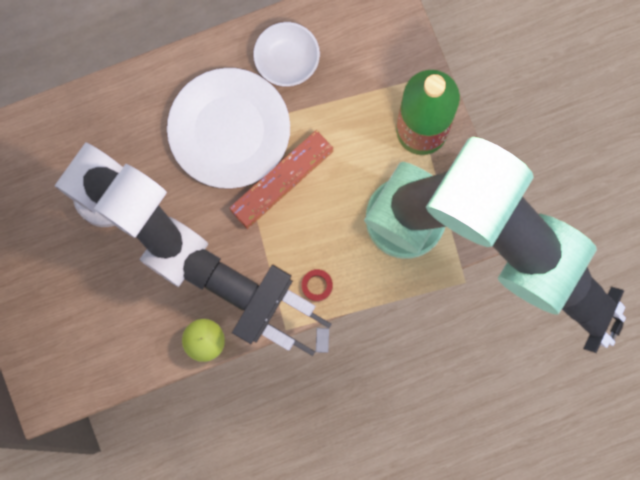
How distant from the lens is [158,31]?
307.2 centimetres

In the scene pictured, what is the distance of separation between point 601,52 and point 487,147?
5.078 ft

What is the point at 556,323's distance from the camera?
3437 mm

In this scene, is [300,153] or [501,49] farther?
[501,49]

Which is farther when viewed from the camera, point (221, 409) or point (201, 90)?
point (221, 409)

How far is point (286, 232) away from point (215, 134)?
20.5 cm

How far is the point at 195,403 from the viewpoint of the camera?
3.413 meters

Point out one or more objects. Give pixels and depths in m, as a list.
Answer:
- bowl (286,54): 2.650 m

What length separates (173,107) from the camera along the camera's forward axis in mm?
2620

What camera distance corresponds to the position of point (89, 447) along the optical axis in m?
3.243

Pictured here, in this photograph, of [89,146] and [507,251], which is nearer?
[507,251]

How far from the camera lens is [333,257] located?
8.540 feet

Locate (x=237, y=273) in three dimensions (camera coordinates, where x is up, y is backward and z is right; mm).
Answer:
(-53, -2478, -131)

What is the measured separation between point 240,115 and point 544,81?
1.100 meters

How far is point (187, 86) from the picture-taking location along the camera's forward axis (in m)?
2.625

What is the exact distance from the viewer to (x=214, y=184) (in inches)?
102.38

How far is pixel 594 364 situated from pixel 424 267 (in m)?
0.956

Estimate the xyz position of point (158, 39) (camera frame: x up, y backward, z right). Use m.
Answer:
(0.401, -3.122, -0.323)
